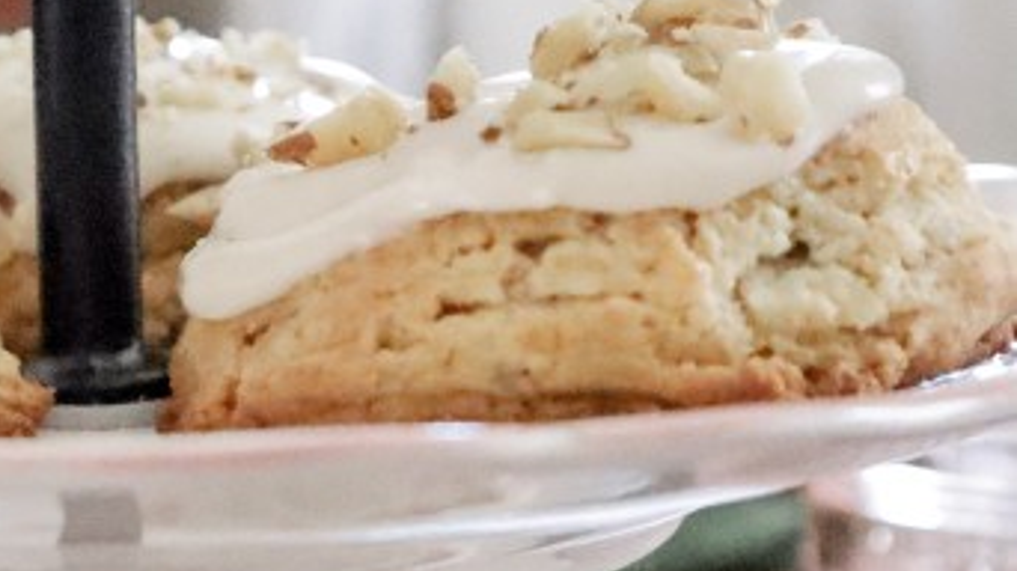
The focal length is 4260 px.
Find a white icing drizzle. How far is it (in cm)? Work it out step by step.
Pixel: (512, 173)
Edge pixels: (197, 245), (902, 81)
Apparent size = sqrt((902 - 197)^2 + (245 - 81)^2) = 724 px
Physical size ≈ 6.5 cm
Depth = focal length * physical size / apparent size = 4260 * 6.5 / 724 = 38.2 cm
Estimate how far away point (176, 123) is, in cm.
42.6
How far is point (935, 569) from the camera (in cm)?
54.0
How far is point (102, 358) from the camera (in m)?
0.41
